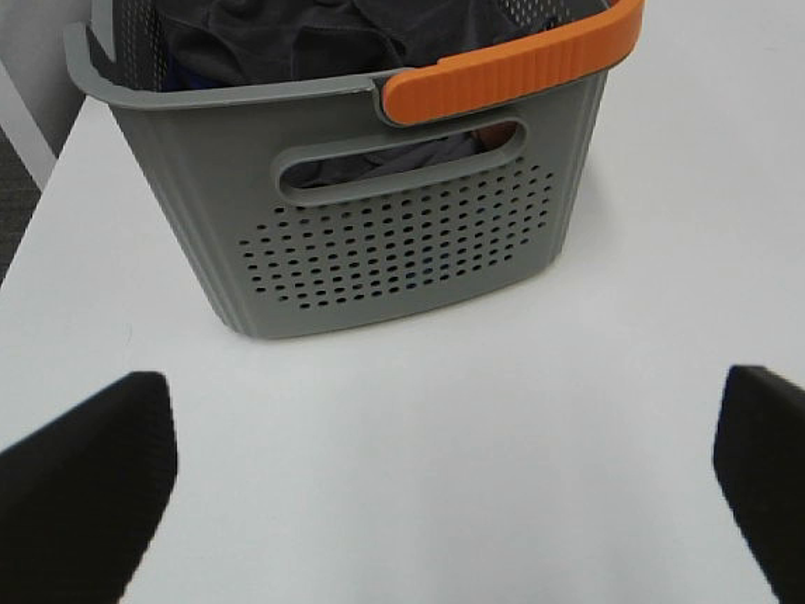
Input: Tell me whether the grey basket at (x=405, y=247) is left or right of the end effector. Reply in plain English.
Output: Should be left.
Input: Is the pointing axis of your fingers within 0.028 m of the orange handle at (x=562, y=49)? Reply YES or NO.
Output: NO
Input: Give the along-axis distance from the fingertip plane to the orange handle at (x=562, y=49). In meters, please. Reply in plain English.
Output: 0.206 m from the fingertips.
